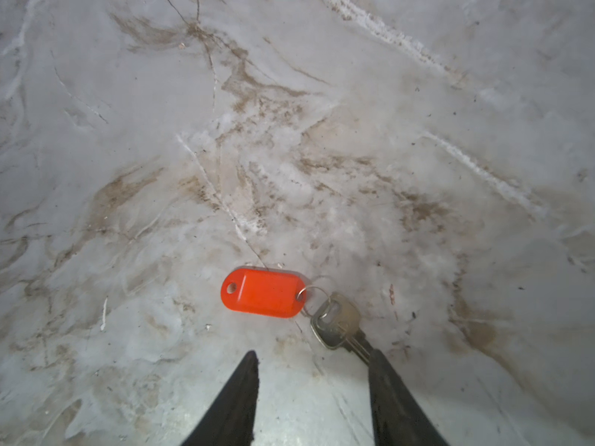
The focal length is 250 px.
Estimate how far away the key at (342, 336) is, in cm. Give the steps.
Actual size ≈ 2.2 cm
Edge pixels: (332, 349), (360, 316)
Size in pixels = sqrt((360 - 332)^2 + (349 - 316)^2) = 43 px
Depth = focal length * actual size / size in pixels = 250 * 2.2 / 43 = 12.8 cm
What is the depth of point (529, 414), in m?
0.109
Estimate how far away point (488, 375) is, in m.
0.114
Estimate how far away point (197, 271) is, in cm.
15.2
